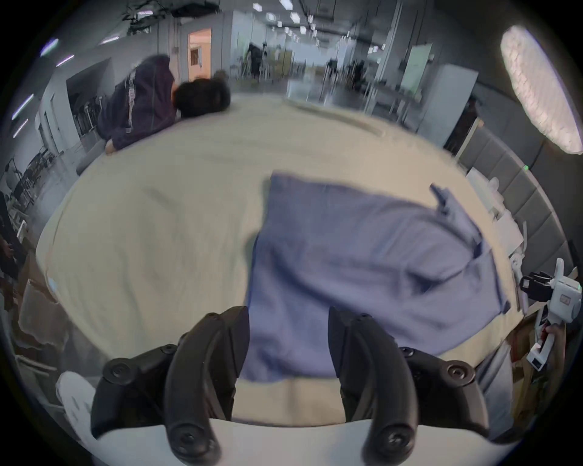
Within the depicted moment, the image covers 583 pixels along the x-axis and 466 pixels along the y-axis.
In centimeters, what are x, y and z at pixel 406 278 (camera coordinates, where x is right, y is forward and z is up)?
(17.3, 21.8, -6.7)

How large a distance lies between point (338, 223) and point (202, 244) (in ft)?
0.657

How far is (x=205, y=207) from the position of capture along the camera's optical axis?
9.60 inches

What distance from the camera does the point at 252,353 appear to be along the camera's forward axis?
0.493ft

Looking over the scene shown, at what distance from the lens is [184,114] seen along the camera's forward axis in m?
0.478

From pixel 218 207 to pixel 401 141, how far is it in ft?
2.635

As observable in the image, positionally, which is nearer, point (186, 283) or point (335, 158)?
point (186, 283)

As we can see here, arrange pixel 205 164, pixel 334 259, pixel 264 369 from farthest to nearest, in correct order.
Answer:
1. pixel 205 164
2. pixel 334 259
3. pixel 264 369

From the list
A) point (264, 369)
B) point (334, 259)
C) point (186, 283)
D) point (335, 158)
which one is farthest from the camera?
point (335, 158)

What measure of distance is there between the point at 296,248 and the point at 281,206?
0.076 metres

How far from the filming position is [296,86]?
353.5cm

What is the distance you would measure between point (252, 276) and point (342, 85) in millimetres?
6751

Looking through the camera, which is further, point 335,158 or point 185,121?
point 185,121

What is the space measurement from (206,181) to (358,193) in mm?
286

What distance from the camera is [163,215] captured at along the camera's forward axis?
0.738ft

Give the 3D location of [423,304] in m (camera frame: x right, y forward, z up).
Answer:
(0.199, 0.196, -0.106)

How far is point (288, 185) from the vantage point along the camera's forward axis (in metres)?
0.294

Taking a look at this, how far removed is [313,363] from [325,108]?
927 millimetres

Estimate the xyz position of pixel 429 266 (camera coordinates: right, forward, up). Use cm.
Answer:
(24.1, 23.7, -5.7)

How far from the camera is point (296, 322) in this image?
17.4 centimetres

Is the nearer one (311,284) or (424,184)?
(311,284)

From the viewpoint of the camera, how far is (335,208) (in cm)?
27.7

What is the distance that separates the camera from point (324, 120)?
0.549 m
